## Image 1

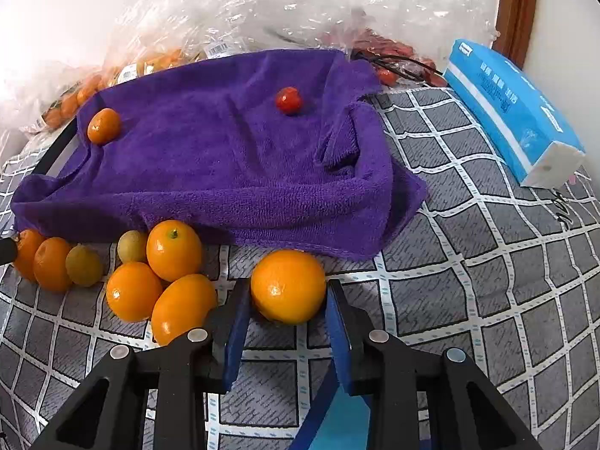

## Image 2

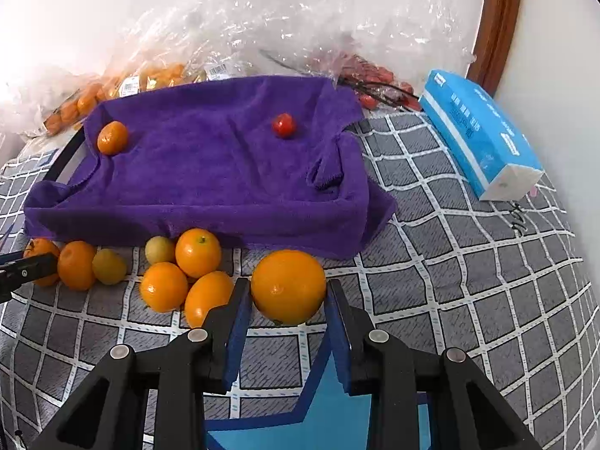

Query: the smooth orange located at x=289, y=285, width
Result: 3.2 cm
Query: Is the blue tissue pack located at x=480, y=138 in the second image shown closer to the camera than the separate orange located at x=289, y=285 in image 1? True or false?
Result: False
